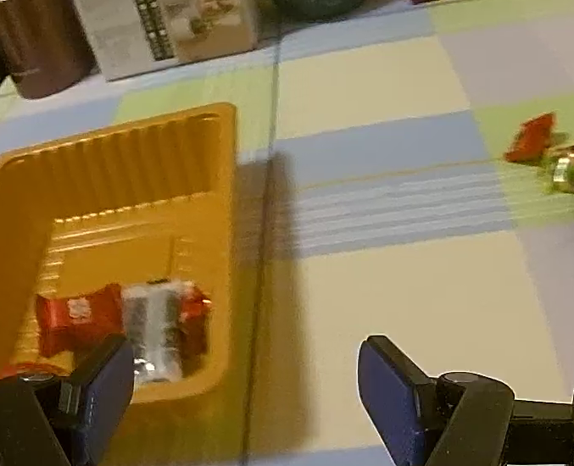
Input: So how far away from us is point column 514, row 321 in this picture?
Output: The depth is 352 mm.
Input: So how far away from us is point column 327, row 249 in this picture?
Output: The depth is 435 mm.
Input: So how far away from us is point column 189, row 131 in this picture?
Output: The depth is 493 mm.
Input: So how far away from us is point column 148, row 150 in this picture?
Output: The depth is 501 mm.
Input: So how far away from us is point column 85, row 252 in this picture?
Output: The depth is 492 mm.
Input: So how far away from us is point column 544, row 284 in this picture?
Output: The depth is 364 mm.
